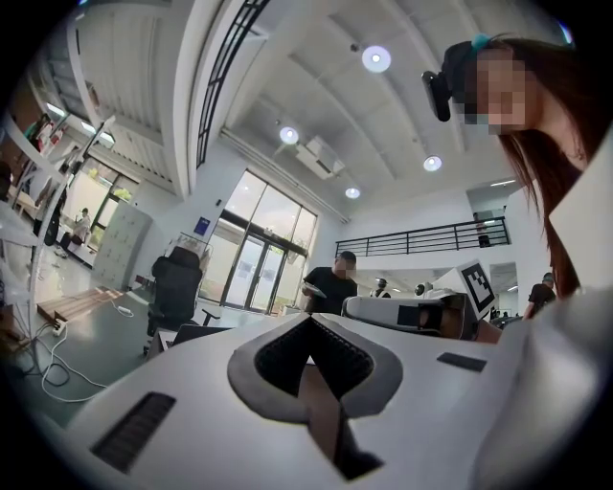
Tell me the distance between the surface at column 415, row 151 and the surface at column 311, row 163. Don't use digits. Three hundred fifty-seven centimetres
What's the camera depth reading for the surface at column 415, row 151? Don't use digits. Three hundred seventy-two centimetres
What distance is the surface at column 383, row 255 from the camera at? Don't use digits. Four hundred sixty-nine centimetres
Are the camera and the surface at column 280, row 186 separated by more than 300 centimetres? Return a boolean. True
